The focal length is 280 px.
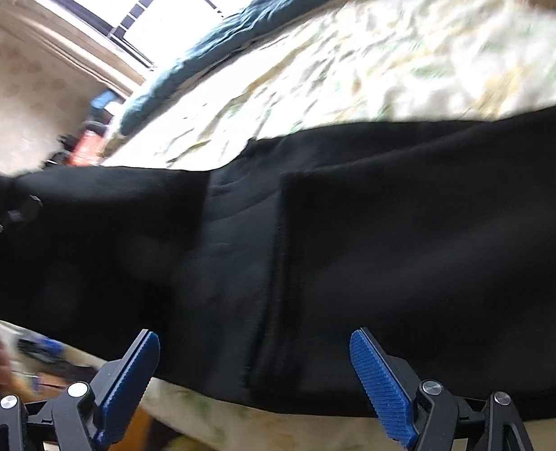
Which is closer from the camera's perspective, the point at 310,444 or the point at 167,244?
the point at 310,444

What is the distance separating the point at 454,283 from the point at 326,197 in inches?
3.68

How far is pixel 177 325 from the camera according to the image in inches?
7.89

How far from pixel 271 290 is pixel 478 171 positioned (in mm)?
146

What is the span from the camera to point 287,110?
0.327 meters

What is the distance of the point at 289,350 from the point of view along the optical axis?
0.481ft

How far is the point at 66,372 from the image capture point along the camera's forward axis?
1.214m

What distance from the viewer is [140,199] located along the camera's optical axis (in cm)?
21.7

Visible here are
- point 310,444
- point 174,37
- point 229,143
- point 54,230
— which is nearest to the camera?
point 310,444

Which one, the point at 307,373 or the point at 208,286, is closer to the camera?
the point at 307,373

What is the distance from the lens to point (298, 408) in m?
0.128

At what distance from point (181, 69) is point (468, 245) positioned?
0.939 m

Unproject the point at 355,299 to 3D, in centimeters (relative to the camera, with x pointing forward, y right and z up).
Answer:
(14.1, 4.2, -3.9)

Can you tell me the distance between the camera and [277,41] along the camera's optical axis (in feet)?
1.850

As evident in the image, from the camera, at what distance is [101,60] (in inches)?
59.86

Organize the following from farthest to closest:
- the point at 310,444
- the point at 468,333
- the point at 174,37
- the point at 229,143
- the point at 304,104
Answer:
the point at 174,37 > the point at 229,143 > the point at 304,104 > the point at 310,444 > the point at 468,333

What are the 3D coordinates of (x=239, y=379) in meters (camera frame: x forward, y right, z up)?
(0.151, -0.023, -0.095)

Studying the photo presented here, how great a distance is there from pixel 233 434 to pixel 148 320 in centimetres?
11.2

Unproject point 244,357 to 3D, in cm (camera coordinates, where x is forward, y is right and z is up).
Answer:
(15.7, -2.0, -8.1)

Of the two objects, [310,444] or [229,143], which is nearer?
[310,444]

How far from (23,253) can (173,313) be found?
0.137m

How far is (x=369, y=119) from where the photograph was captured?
0.748 feet

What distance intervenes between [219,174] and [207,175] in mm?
14
